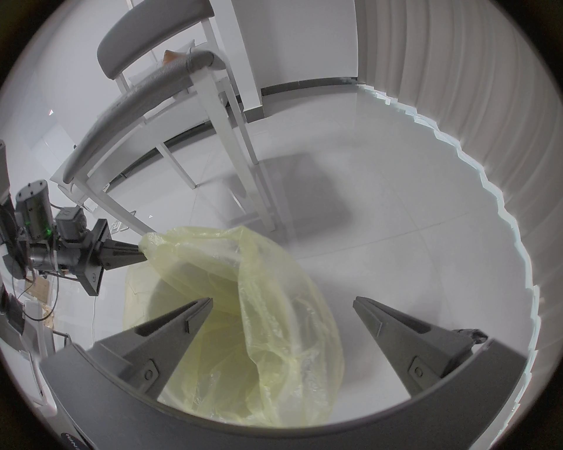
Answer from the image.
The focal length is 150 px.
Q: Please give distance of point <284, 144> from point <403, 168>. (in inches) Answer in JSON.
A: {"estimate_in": 22}
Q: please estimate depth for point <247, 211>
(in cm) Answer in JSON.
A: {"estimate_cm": 53}
